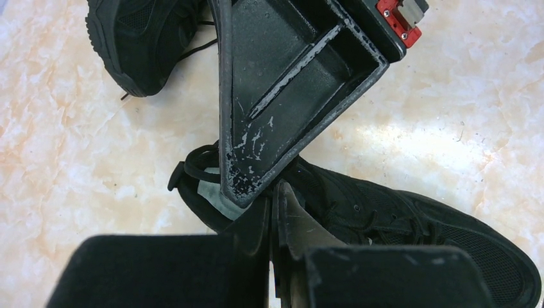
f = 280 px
### Please say if the shoe at (369, 214) is on the left or right of the tool. Reply in plain English.
Should be right.

